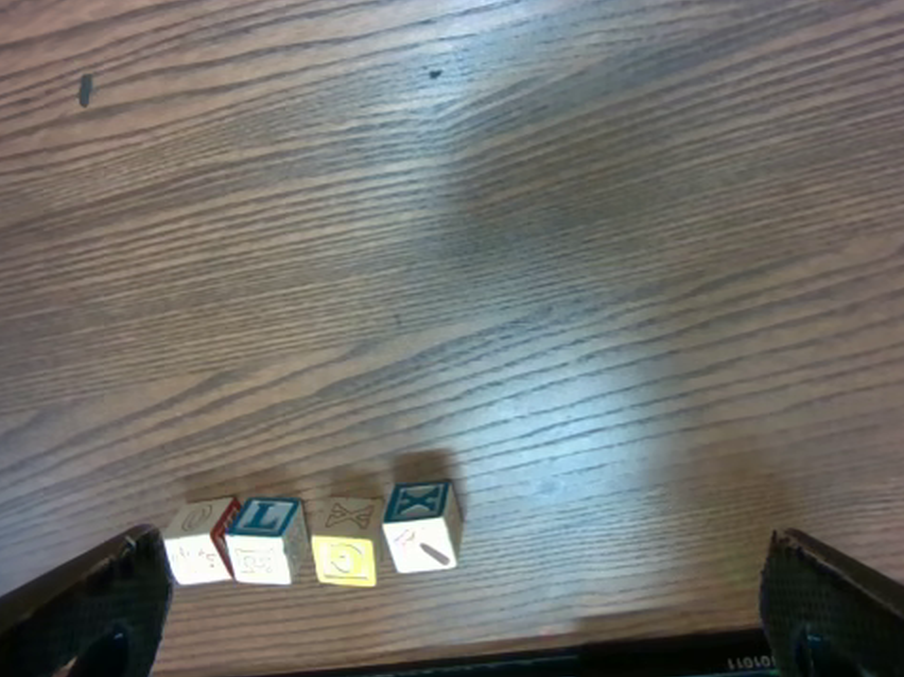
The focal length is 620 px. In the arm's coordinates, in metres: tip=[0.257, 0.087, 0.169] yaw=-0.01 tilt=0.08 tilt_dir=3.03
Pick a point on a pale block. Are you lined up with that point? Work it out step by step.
Pale block: at (195, 547)
Going straight down, the gripper lands at: (497, 247)
Offset right in the picture: about -0.144 m
Offset up in the picture: about -0.149 m
Picture right, in the arm's axes = (cos(yaw), sin(yaw)) = (cos(-0.01), sin(-0.01)) = (1.000, -0.010)
Picture up, in the arm's axes = (-sin(yaw), cos(yaw)) = (0.010, 1.000)
Move = offset right * picture right + offset up * picture up = -0.144 * (1.000, -0.010) + (-0.149) * (0.010, 1.000) = (-0.145, -0.148) m
Goal = tip + move = (0.257, 0.087) + (-0.145, -0.148) = (0.112, -0.061) m
Distance to move = sqrt((-0.145)^2 + (-0.148)^2) = 0.207 m
Lined up (within 0.02 m)? 0.207 >= 0.02, so no
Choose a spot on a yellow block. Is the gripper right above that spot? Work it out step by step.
Yellow block: at (343, 555)
Going straight down, the gripper lands at: (497, 247)
Offset right in the picture: about -0.069 m
Offset up in the picture: about -0.146 m
Picture right, in the arm's axes = (cos(yaw), sin(yaw)) = (cos(-0.01), sin(-0.01)) = (1.000, -0.010)
Picture up, in the arm's axes = (-sin(yaw), cos(yaw)) = (0.010, 1.000)
Move = offset right * picture right + offset up * picture up = -0.069 * (1.000, -0.010) + (-0.146) * (0.010, 1.000) = (-0.070, -0.145) m
Goal = tip + move = (0.257, 0.087) + (-0.070, -0.145) = (0.187, -0.058) m
Distance to move = sqrt((-0.070)^2 + (-0.145)^2) = 0.161 m
Lined up (within 0.02 m)? 0.161 >= 0.02, so no
